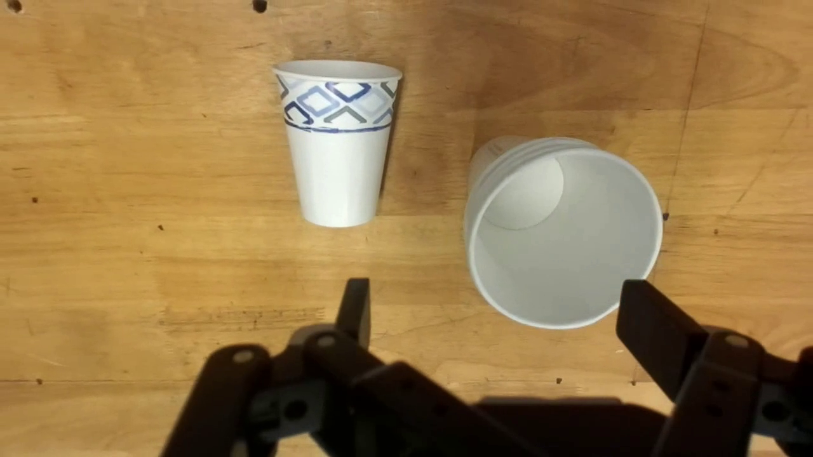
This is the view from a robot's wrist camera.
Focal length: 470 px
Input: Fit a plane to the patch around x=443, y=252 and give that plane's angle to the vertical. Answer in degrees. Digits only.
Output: 90
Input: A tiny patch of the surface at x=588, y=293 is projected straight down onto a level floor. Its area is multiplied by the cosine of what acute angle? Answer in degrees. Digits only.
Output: 77
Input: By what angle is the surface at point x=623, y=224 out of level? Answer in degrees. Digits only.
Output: 78
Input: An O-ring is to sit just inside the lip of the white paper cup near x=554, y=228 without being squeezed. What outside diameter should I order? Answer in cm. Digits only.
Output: 8
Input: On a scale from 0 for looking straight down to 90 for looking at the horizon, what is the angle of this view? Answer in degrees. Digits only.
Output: 21
